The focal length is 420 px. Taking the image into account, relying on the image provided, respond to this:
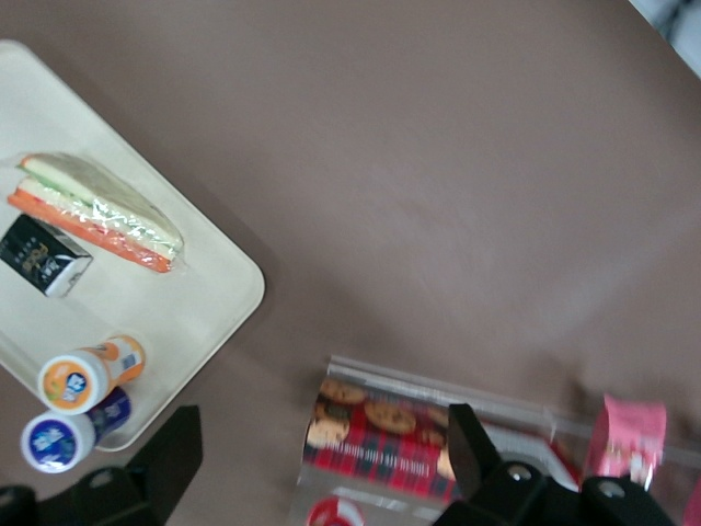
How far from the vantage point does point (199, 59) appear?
429 mm

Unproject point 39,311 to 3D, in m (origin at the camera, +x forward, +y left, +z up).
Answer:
(0.450, 0.339, -0.052)

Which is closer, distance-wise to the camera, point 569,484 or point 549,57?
point 569,484

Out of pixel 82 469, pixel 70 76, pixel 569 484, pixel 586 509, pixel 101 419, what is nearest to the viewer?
pixel 586 509

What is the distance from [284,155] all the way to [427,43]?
0.599ft

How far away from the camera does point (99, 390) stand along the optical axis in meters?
0.368

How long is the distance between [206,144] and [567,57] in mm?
375

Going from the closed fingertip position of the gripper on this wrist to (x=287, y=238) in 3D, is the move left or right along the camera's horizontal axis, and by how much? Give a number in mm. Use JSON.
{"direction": "left", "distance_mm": 60}

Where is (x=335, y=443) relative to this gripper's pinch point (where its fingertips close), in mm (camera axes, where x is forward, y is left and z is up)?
(179, 6, -89)

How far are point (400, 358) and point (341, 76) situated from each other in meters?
0.296

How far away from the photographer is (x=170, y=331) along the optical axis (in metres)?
0.445

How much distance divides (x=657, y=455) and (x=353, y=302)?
307 mm

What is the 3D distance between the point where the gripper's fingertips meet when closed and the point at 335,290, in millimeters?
286

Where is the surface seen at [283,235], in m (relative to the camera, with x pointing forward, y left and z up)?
(0.438, 0.075, 0.030)

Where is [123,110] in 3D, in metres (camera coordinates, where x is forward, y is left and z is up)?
(0.435, 0.241, 0.160)

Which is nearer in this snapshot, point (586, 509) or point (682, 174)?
point (586, 509)

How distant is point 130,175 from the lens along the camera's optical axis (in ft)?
1.435

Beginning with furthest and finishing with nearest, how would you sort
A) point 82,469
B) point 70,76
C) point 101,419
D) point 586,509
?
1. point 82,469
2. point 70,76
3. point 101,419
4. point 586,509

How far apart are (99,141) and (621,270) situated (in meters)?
0.556

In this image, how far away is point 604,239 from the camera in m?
0.428

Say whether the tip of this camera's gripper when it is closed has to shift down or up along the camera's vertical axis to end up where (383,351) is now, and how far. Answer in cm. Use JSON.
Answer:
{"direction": "down", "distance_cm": 3.8}

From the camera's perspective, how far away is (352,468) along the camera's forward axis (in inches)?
13.20

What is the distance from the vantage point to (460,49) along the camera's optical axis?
1.378 ft

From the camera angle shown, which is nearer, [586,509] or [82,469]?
[586,509]

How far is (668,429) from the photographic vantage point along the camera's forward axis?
436 millimetres

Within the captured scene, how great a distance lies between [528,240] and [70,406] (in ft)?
1.499

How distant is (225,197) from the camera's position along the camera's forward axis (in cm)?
43.8
